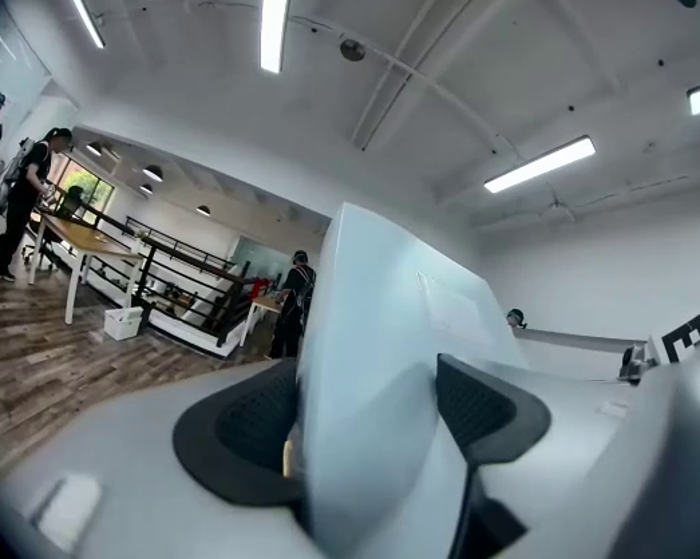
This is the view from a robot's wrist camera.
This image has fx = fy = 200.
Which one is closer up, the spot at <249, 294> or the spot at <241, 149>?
The spot at <241, 149>
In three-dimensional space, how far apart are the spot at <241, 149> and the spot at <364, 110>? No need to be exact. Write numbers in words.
One hundred sixty-four centimetres
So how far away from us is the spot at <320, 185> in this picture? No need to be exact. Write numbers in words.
Two hundred forty-nine centimetres
